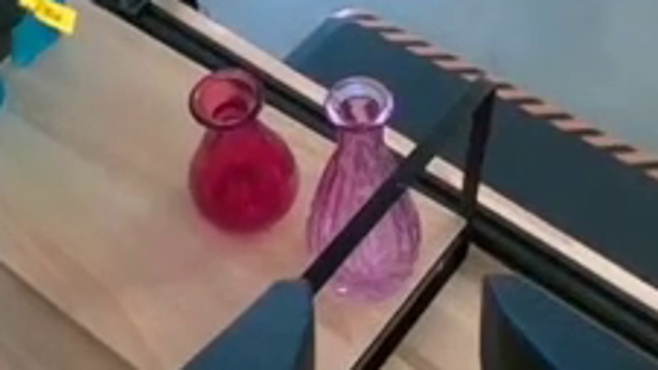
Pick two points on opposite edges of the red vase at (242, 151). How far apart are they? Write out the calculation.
Physical span ≈ 5.6 cm
Edges: (196, 151), (289, 151)
Span in pixels = 289 − 196 = 93 px
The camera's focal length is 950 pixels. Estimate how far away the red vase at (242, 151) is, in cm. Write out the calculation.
Distance = focal length × physical span / span in pixels = 950 × 5.6 / 93 = 57.2 cm
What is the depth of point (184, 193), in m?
0.620
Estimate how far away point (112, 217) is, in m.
0.613
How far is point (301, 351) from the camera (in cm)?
8.5
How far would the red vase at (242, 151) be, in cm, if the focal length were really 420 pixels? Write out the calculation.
Distance = focal length × physical span / span in pixels = 420 × 5.6 / 93 = 25.3 cm
